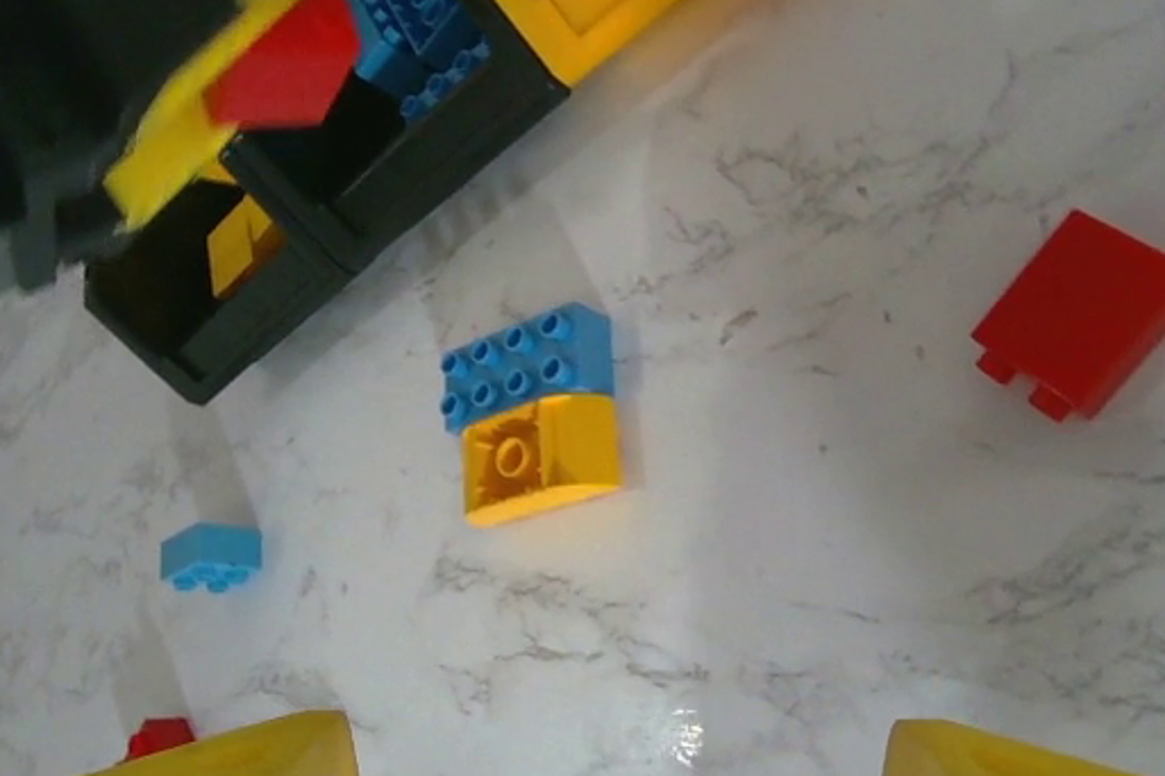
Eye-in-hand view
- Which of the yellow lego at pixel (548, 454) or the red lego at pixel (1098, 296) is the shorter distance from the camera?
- The red lego
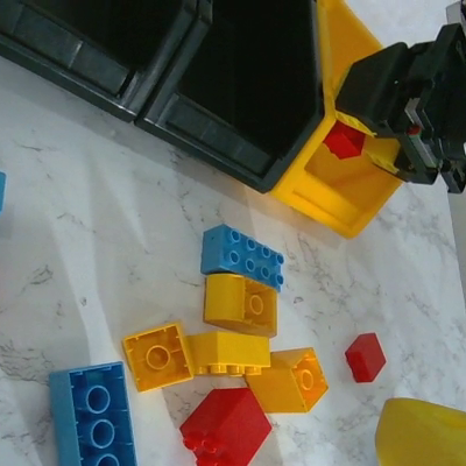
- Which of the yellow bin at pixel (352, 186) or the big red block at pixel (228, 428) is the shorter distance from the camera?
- The big red block
